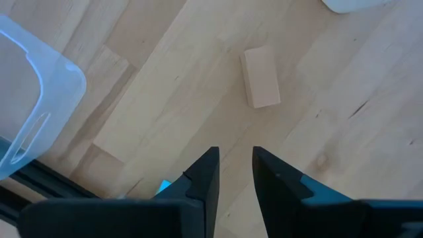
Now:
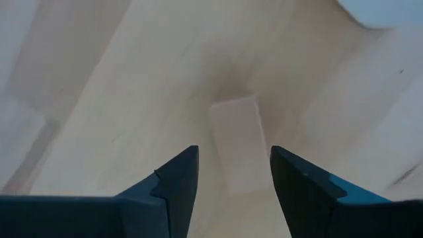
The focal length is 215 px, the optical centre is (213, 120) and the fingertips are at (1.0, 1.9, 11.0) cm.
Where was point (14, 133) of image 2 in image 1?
[103, 77]
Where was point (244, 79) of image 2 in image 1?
[262, 39]
